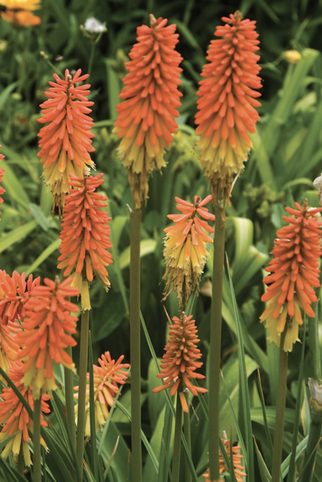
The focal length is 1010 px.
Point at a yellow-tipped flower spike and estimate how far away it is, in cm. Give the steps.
Pixel: (186, 247)
Endpoints: (180, 305), (195, 196)
Apparent size = sqrt((195 - 180)^2 + (305 - 196)^2) = 110 px
Real size ≈ 11.1 cm
Distance = focal length * real size / apparent size = 1010 * 11.1 / 110 = 101.9 cm
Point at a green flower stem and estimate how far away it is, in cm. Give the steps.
Pixel: (82, 388)
Endpoints: (80, 481), (85, 309)
Apparent size = sqrt((85 - 80)^2 + (481 - 309)^2) = 172 px
Real size ≈ 16.6 cm
Distance = focal length * real size / apparent size = 1010 * 16.6 / 172 = 97.5 cm
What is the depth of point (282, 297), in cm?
90.3
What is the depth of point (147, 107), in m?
0.88
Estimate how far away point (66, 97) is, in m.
0.98
